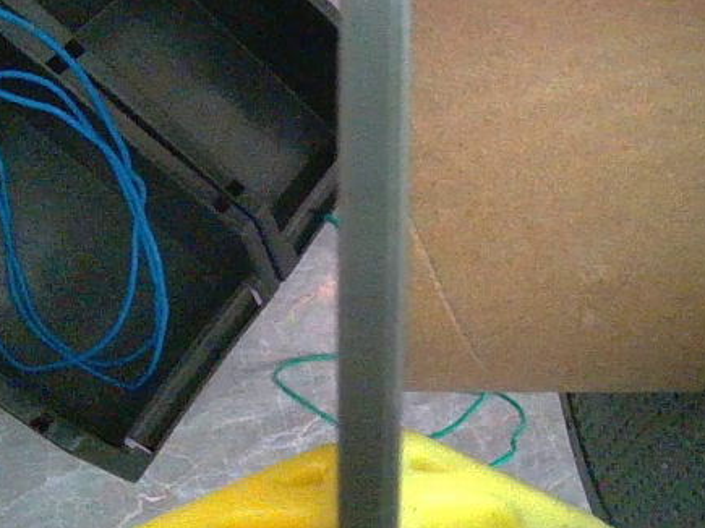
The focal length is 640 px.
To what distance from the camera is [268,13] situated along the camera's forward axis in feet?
1.157

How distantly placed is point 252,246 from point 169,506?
0.486 ft

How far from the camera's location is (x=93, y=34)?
0.346m

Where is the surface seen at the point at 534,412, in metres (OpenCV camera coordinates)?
(0.130, 0.106, 0.458)

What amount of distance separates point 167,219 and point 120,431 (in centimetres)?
10.5

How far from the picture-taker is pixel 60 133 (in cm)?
32.1

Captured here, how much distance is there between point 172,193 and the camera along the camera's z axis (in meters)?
0.295

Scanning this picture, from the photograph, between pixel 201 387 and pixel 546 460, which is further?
pixel 546 460

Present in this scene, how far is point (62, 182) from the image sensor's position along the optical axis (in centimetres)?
33.1

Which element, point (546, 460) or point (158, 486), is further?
point (546, 460)

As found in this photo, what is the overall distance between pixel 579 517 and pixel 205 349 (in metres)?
0.266

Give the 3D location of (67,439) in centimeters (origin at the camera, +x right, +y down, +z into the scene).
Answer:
(-11.0, 6.8, 25.2)

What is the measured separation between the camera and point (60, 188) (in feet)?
1.082

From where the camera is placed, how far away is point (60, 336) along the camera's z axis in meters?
0.323

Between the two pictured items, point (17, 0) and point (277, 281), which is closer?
point (17, 0)

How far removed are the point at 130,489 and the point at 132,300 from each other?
0.096 metres

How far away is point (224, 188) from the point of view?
0.952 ft

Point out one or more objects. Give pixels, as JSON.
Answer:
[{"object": "cardboard core", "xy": [589, 151]}, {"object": "blue cable", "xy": [38, 232]}]
